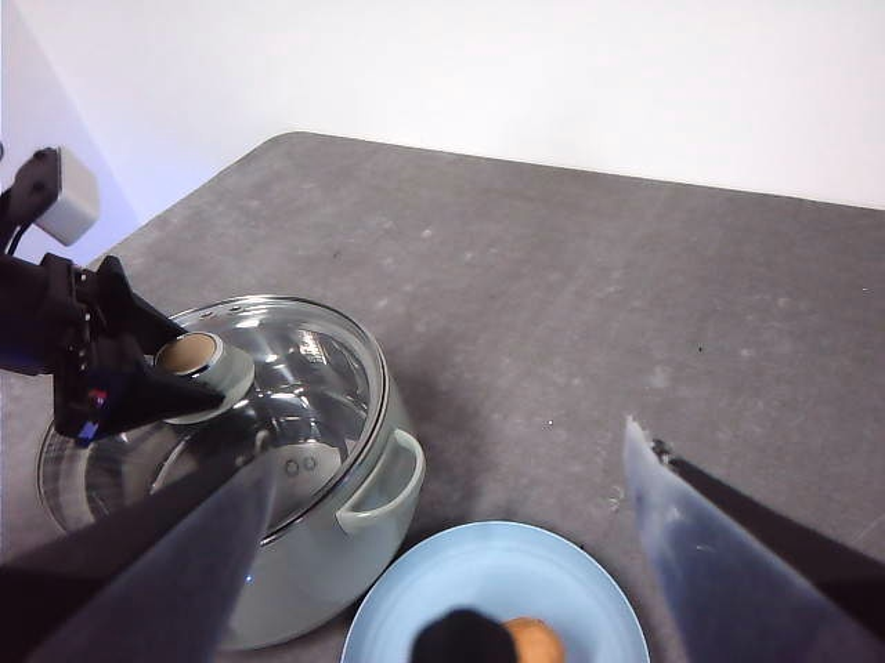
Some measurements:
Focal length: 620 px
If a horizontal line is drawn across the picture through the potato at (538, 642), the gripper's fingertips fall above it.
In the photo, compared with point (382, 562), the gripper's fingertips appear higher.
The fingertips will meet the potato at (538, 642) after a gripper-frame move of 0.051 metres right, 0.239 metres down and 0.166 metres forward.
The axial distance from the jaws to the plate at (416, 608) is 0.233 metres.
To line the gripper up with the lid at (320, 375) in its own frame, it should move 0.116 metres left and 0.163 metres down.
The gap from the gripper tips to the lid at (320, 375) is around 0.430 metres.
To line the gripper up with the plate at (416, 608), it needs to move 0.026 metres left.
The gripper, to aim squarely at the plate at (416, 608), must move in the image down.
